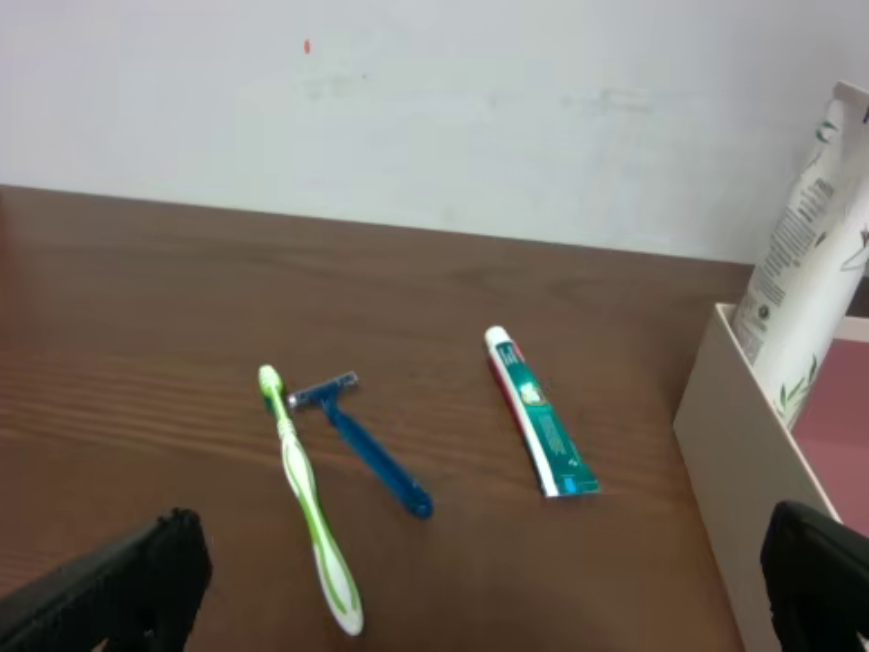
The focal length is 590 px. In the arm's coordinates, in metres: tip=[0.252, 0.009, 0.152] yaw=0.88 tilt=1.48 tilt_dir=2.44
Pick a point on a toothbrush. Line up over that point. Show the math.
Toothbrush: pixel (335, 580)
Going straight down, the gripper lands: below the picture
Offset right in the picture: about -0.043 m
Offset up in the picture: about 0.096 m
Picture right, in the arm's axes = (cos(yaw), sin(yaw)) = (cos(0.88), sin(0.88)) = (0.637, 0.771)
Picture up, in the arm's axes = (-sin(yaw), cos(yaw)) = (-0.771, 0.637)
Move = offset right * picture right + offset up * picture up = -0.043 * (0.637, 0.771) + 0.096 * (-0.771, 0.637) = (-0.101, 0.028) m
Target = tip + move = (0.252, 0.009) + (-0.101, 0.028) = (0.151, 0.037) m
Distance to move = sqrt((-0.101)^2 + 0.028^2) = 0.105 m
Already lined up (within 0.02 m)? 0.105 >= 0.02, so no
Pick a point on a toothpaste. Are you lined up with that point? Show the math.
Toothpaste: pixel (562, 469)
Going straight down, the gripper lands: below the picture
Offset right in the picture: about 0.065 m
Offset up in the picture: about 0.172 m
Picture right, in the arm's axes = (cos(yaw), sin(yaw)) = (cos(0.88), sin(0.88)) = (0.637, 0.771)
Picture up, in the arm's axes = (-sin(yaw), cos(yaw)) = (-0.771, 0.637)
Move = offset right * picture right + offset up * picture up = 0.065 * (0.637, 0.771) + 0.172 * (-0.771, 0.637) = (-0.091, 0.160) m
Target = tip + move = (0.252, 0.009) + (-0.091, 0.160) = (0.161, 0.169) m
Distance to move = sqrt((-0.091)^2 + 0.160^2) = 0.184 m
Lined up (within 0.02 m)? 0.184 >= 0.02, so no
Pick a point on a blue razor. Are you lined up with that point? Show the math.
Blue razor: pixel (319, 397)
Going straight down, the gripper lands: below the picture
Offset right in the picture: about -0.079 m
Offset up in the picture: about 0.227 m
Picture right, in the arm's axes = (cos(yaw), sin(yaw)) = (cos(0.88), sin(0.88)) = (0.637, 0.771)
Picture up, in the arm's axes = (-sin(yaw), cos(yaw)) = (-0.771, 0.637)
Move = offset right * picture right + offset up * picture up = -0.079 * (0.637, 0.771) + 0.227 * (-0.771, 0.637) = (-0.225, 0.084) m
Target = tip + move = (0.252, 0.009) + (-0.225, 0.084) = (0.027, 0.093) m
Distance to move = sqrt((-0.225)^2 + 0.084^2) = 0.240 m
Lined up (within 0.02 m)? 0.240 >= 0.02, so no
